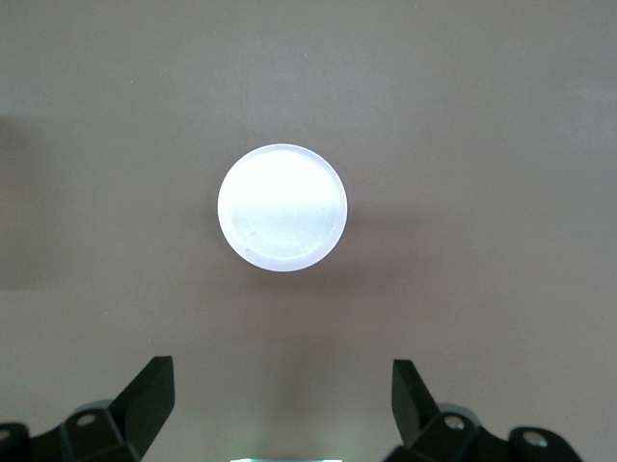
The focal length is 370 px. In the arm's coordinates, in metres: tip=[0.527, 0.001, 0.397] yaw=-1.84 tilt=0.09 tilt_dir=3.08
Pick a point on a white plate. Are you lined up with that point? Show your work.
White plate: pixel (281, 207)
Going straight down, the gripper lands at: (296, 219)
Error right in the picture ≈ -0.021 m
Error up in the picture ≈ 0.018 m
Picture right, in the arm's axes = (cos(yaw), sin(yaw)) = (cos(-1.84), sin(-1.84)) = (-0.266, -0.964)
Picture up, in the arm's axes = (-sin(yaw), cos(yaw)) = (0.964, -0.266)
Move = error right · picture right + error up · picture up = -0.021 · (-0.266, -0.964) + 0.018 · (0.964, -0.266) = (0.023, 0.015) m
New position = tip + move = (0.527, 0.001) + (0.023, 0.015) = (0.550, 0.016) m
Distance to move = √(0.023² + 0.015²) = 0.027 m
Lined up (within 0.02 m)? 0.027 ≥ 0.02, so no
